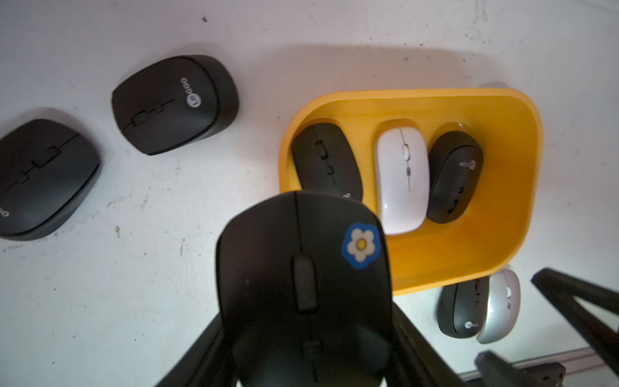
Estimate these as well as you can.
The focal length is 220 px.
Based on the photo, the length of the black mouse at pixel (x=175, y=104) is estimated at 10 centimetres.
